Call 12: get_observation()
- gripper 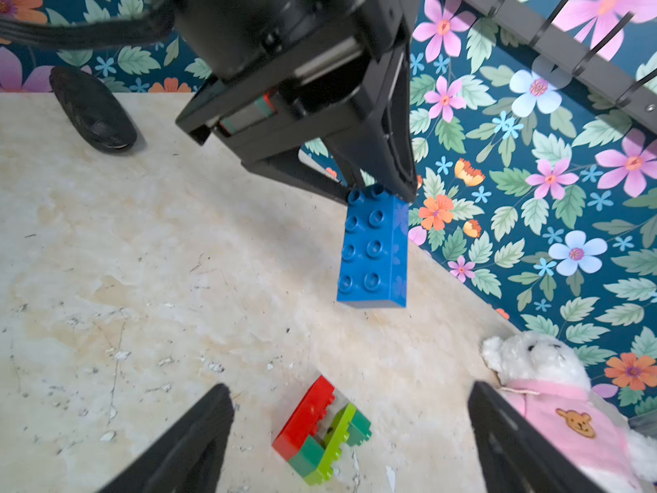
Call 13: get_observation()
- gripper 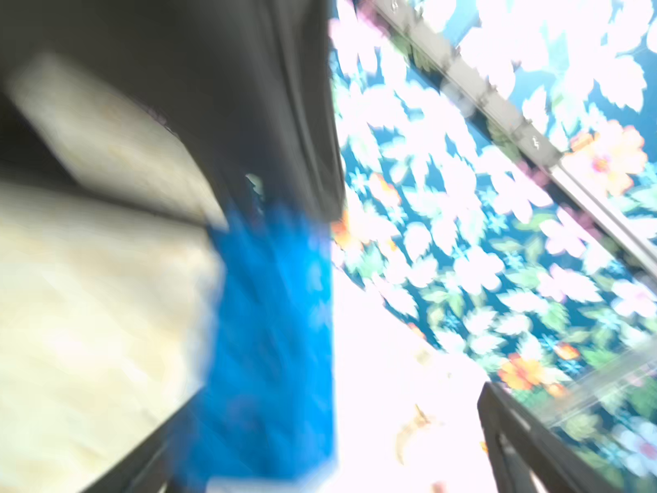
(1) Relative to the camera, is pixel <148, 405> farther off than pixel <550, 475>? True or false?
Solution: True.
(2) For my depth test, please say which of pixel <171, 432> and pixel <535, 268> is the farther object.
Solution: My answer is pixel <535, 268>.
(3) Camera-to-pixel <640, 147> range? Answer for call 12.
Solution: Maybe 39.8cm.
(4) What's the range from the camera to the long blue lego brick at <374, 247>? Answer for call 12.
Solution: Estimated at 14.2cm.
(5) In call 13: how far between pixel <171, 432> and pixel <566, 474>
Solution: About 9.3cm, straight-line.
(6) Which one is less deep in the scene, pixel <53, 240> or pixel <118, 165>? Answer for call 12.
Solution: Pretty sure it's pixel <53, 240>.
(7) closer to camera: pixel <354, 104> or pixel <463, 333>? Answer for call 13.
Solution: Pixel <354, 104>, it seems.
